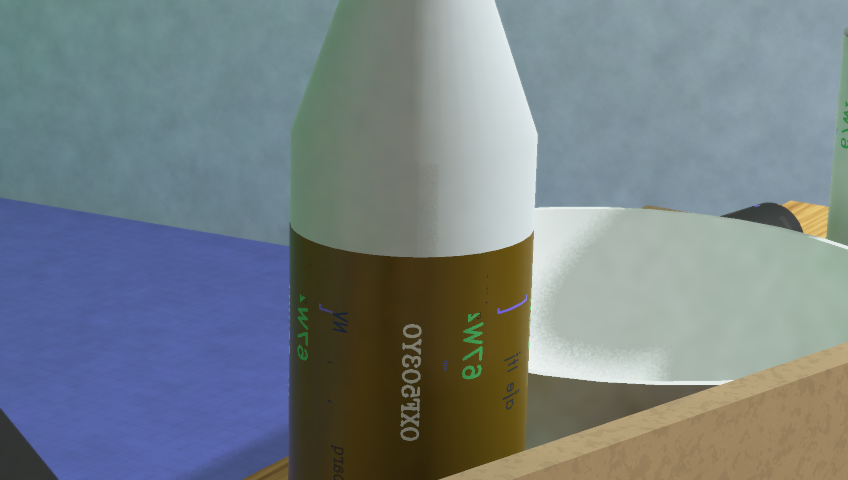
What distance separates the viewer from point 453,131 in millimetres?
448

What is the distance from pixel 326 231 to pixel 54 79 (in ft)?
11.169

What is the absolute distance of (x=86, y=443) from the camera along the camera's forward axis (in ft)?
8.750

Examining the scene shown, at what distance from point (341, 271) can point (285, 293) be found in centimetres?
289.4

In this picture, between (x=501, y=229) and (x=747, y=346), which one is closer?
(x=501, y=229)

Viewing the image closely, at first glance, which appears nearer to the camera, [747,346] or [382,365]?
[382,365]

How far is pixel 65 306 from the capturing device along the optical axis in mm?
3244

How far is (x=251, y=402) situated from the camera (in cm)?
283.4

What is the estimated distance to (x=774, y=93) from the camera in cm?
313.2

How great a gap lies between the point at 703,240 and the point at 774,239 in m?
0.026

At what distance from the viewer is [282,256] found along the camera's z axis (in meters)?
3.557

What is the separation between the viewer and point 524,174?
46.3 centimetres

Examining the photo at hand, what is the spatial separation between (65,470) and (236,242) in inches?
43.76

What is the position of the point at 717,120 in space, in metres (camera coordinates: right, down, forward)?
(0.479, -0.195, 3.186)

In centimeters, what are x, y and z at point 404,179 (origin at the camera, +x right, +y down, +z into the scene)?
(-0.4, -1.4, 44.7)

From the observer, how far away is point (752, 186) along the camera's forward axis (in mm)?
3185

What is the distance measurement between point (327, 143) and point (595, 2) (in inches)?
111.09

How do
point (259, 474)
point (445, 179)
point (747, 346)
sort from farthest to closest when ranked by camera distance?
point (747, 346), point (259, 474), point (445, 179)

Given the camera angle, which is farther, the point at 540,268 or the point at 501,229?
the point at 540,268

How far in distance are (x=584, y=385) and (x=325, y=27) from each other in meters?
2.987

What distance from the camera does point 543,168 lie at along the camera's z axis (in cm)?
334.8

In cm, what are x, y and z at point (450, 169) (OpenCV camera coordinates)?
(0.6, -1.6, 44.8)

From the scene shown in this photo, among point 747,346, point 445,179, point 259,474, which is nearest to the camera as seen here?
point 445,179
